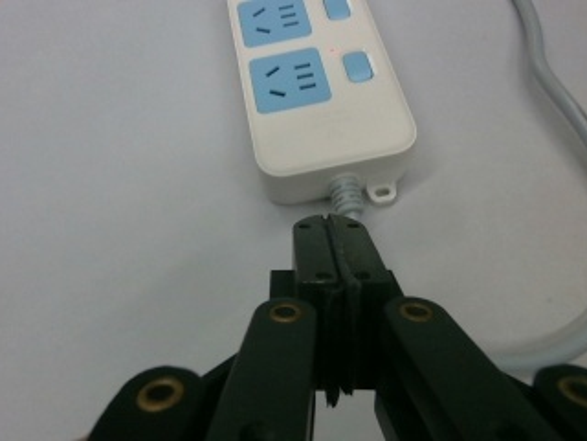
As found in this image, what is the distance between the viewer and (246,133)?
0.213 m

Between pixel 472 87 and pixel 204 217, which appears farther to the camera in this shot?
pixel 472 87

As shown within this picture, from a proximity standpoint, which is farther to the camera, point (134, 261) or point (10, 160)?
point (10, 160)

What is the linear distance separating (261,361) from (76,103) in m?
0.228

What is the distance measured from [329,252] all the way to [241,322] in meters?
0.090

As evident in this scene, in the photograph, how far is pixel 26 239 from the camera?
0.197 meters

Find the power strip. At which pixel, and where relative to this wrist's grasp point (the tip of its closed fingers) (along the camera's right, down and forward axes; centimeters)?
[321,111], offset (0.3, -5.6, 6.4)

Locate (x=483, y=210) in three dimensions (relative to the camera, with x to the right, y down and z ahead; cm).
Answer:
(8.9, -0.5, 18.5)

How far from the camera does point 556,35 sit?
22.7 cm

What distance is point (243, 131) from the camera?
21.3cm

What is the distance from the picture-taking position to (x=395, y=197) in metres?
0.186

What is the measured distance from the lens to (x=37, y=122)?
8.98 inches

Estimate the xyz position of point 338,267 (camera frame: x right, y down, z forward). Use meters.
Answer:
(0.010, 0.011, 0.089)

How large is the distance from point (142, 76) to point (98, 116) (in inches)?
1.40

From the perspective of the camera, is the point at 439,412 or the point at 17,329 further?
the point at 17,329

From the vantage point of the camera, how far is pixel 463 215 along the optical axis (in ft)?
0.607

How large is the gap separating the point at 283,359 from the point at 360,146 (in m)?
0.123

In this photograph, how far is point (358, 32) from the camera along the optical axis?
0.642ft
